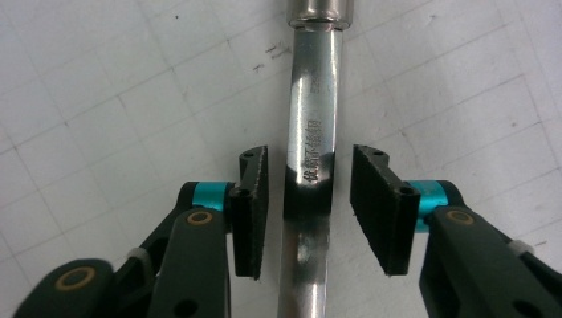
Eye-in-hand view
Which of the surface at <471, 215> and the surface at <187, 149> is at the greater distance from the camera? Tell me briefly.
The surface at <187, 149>, by depth.
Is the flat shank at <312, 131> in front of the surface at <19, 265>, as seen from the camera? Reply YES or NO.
YES.
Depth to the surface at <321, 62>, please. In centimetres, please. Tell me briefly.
10 cm from the camera.
